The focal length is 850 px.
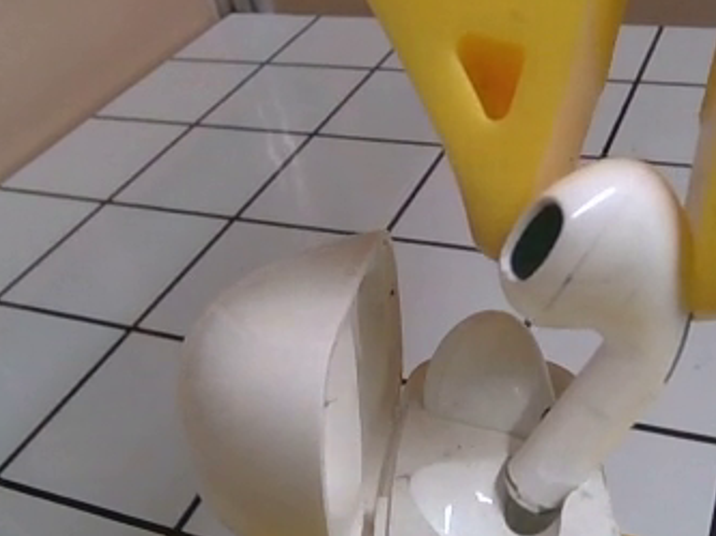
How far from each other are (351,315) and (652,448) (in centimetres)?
29.1

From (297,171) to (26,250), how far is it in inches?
6.69

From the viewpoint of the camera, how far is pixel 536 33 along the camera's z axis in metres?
0.061

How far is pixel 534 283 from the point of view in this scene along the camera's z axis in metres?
0.064

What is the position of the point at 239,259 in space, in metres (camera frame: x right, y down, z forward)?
(-0.065, -0.005, 0.490)

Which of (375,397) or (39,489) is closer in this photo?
(375,397)

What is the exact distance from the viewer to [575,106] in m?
0.066

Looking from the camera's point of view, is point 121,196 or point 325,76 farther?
point 325,76

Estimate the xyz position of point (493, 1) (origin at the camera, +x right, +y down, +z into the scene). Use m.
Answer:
(0.010, -0.019, 0.061)

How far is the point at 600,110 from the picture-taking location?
54.2cm

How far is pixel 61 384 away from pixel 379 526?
0.397 m

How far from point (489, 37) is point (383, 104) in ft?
1.819

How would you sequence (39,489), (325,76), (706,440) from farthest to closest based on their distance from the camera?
(325,76), (39,489), (706,440)

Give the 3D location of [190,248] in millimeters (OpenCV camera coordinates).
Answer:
(-96, -11, 508)

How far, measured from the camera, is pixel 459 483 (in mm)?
70

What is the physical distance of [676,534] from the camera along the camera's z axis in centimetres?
29.4

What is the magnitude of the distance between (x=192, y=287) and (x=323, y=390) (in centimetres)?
42.4

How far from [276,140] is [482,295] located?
0.231 m

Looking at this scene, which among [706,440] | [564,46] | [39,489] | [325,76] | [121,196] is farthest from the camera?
[325,76]

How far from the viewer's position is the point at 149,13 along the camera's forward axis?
78.2cm

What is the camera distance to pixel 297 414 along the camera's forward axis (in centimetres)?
6.3

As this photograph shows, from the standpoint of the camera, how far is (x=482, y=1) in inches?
2.42

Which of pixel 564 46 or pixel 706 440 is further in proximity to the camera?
pixel 706 440
